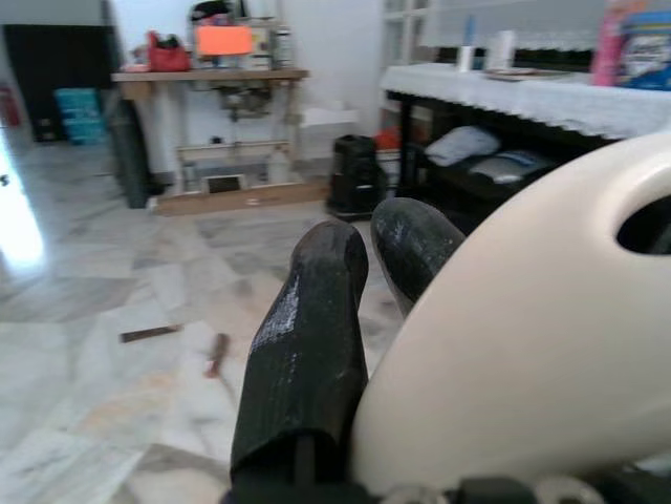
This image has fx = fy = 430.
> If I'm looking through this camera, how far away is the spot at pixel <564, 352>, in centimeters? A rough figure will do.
Roughly 6 cm.
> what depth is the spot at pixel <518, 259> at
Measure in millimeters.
The spot at pixel <518, 259> sits about 76 mm away.
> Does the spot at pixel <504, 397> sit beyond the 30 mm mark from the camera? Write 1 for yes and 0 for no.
1
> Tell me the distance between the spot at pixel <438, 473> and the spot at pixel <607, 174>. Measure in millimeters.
Around 64 mm, point to point.
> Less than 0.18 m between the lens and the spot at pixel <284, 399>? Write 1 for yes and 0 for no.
1
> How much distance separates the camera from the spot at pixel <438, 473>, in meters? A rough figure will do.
Around 0.08 m.
